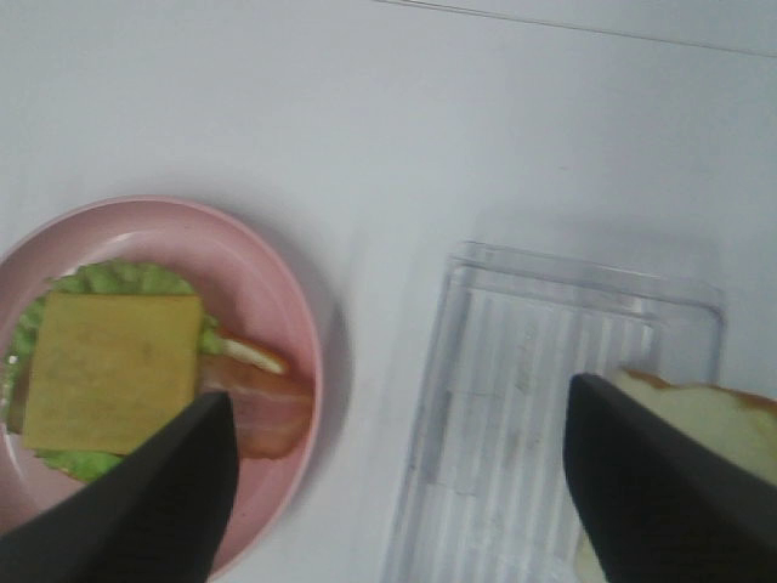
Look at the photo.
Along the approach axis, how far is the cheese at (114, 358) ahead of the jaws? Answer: It's 6.9in.
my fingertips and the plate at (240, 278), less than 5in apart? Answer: No
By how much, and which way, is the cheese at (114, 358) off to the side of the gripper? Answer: Maybe 5.3in left.
